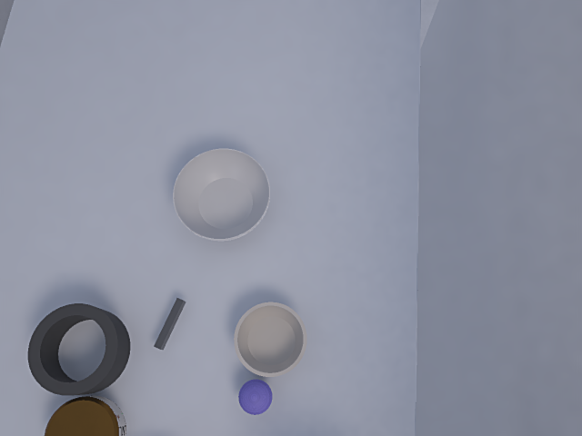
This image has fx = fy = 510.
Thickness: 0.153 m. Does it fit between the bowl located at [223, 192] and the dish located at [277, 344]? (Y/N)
N

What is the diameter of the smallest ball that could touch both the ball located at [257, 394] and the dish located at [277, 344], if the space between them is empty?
0.005 m

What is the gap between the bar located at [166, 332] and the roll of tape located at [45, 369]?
0.033 m

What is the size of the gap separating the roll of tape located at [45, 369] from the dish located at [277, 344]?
0.133 m

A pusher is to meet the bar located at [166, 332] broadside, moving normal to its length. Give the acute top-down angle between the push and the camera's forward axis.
67 degrees

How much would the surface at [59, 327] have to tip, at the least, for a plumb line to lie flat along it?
0 degrees

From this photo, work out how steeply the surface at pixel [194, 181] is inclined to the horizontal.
50 degrees

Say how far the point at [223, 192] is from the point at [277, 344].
0.216 m

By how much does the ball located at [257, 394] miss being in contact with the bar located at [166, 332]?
0.110 m

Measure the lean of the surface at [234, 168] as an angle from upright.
43 degrees

